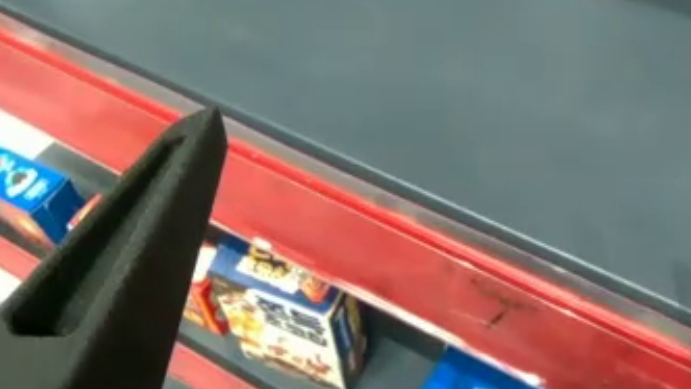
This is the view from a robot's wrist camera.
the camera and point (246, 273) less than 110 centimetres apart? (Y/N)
Y
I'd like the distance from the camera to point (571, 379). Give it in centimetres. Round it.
25 centimetres
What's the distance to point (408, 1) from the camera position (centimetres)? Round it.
31 centimetres
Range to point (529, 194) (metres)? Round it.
0.25 metres
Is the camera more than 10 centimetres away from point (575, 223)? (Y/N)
Y
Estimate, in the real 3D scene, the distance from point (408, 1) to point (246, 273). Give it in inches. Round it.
11 inches
